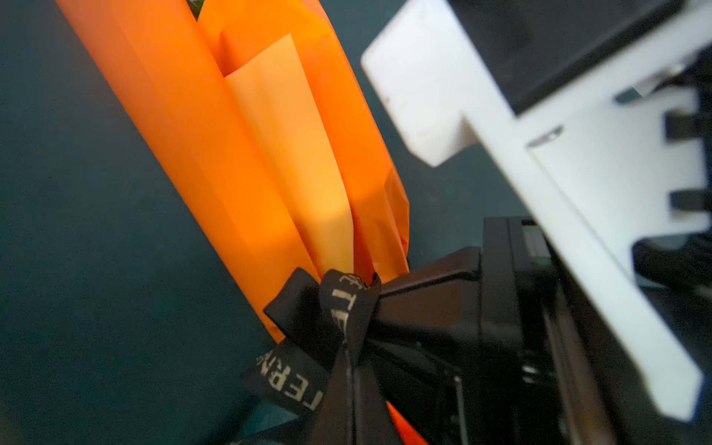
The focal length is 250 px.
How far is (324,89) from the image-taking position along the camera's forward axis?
0.150m

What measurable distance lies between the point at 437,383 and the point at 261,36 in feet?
0.627

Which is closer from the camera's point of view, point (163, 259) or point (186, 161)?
point (186, 161)

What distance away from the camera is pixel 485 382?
2.50 inches

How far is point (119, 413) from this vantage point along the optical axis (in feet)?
0.437

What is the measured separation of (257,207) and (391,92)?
99 mm

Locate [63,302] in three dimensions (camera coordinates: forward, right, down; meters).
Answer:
(0.142, -0.165, 0.046)

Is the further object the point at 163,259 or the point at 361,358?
the point at 163,259

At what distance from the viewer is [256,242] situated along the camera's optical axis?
0.131 m

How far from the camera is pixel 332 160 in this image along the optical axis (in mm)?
139

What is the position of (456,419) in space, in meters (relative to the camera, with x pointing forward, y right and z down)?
(0.071, 0.030, 0.054)

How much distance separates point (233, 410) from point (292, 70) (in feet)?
0.609

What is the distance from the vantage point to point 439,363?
77 mm

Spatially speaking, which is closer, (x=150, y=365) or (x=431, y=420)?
(x=431, y=420)

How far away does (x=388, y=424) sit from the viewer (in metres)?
0.059

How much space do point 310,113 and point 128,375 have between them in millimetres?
171

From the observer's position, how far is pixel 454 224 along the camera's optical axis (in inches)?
8.68
